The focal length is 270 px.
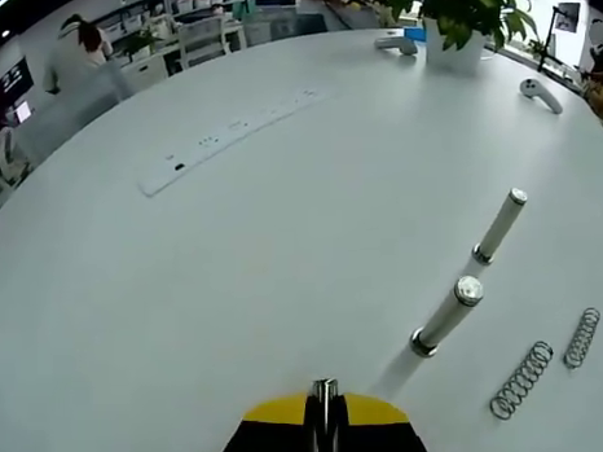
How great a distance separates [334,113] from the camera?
31.8 cm

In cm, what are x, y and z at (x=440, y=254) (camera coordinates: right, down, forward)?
(9.1, 1.7, 16.3)

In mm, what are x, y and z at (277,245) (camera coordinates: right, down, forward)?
(-16, 13, 181)

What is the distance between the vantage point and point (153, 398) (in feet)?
0.381

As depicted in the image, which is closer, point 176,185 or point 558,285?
point 558,285

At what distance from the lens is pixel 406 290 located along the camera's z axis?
148 millimetres

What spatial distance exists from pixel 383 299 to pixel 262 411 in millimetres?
92

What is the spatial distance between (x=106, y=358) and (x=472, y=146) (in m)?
0.389

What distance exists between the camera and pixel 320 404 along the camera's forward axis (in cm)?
9.8

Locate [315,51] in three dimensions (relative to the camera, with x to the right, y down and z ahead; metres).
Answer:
(0.023, -0.486, 0.643)

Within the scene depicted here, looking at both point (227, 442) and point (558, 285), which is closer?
point (227, 442)

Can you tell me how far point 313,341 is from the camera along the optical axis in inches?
5.27

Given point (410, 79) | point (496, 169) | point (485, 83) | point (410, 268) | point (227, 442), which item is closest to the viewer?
point (227, 442)

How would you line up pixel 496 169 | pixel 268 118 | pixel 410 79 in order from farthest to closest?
pixel 410 79 → pixel 268 118 → pixel 496 169

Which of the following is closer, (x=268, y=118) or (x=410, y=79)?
(x=268, y=118)

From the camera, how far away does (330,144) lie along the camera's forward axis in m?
0.264

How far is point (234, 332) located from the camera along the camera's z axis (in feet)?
0.464

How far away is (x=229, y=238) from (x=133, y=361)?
0.352 ft

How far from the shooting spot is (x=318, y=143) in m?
0.268

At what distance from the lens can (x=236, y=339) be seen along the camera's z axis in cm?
13.8

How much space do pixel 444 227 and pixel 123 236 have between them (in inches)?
10.47

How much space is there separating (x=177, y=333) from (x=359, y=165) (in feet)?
0.638

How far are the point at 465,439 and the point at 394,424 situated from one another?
0.060m
